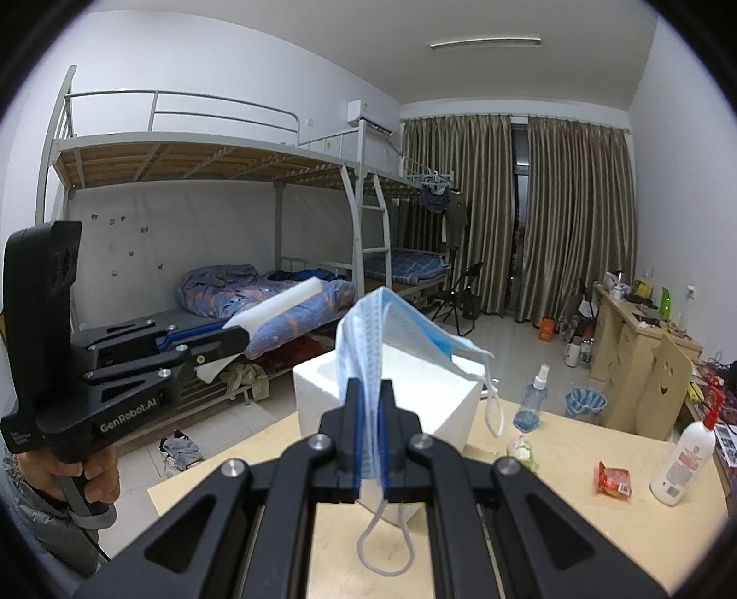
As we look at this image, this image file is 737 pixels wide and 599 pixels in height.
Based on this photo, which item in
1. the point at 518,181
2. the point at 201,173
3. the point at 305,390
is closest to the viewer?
the point at 305,390

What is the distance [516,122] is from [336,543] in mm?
4182

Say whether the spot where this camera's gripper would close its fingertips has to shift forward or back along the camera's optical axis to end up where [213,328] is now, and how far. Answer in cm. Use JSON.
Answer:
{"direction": "forward", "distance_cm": 4.2}

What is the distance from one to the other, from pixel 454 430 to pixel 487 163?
3776mm

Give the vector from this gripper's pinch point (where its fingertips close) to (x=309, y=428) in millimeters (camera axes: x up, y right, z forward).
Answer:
(-103, -75, 190)

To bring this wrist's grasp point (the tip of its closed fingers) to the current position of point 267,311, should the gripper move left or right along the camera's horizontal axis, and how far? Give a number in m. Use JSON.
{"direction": "left", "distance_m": 0.072}

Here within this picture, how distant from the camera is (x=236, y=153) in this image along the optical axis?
4.154 ft

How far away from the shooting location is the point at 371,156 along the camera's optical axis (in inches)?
130.36

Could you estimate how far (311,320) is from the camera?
1.529 metres

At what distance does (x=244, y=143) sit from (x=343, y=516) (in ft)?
4.853

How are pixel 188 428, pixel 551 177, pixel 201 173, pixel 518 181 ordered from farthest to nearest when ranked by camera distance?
pixel 518 181
pixel 551 177
pixel 201 173
pixel 188 428

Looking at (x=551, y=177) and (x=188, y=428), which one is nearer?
(x=188, y=428)

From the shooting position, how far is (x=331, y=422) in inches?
3.67

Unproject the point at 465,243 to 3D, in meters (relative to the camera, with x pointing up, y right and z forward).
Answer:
(0.930, 1.287, 3.546)

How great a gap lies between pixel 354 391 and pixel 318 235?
3.007 metres

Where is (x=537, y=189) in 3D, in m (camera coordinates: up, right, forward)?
(1.531, 2.069, 2.778)

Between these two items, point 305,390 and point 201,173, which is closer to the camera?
point 305,390

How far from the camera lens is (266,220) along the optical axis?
2.377m

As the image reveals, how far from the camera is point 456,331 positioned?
291.2 centimetres

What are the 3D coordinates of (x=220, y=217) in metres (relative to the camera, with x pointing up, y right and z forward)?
(0.795, -1.229, 2.003)

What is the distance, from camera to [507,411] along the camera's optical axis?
48.9 centimetres

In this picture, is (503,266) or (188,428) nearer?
(188,428)

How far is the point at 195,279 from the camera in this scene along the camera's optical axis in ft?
5.762

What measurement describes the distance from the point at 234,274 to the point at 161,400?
2.085 m

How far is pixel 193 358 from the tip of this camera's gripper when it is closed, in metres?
0.105

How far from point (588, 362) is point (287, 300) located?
302.6 centimetres

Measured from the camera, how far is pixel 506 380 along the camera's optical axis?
1984 millimetres
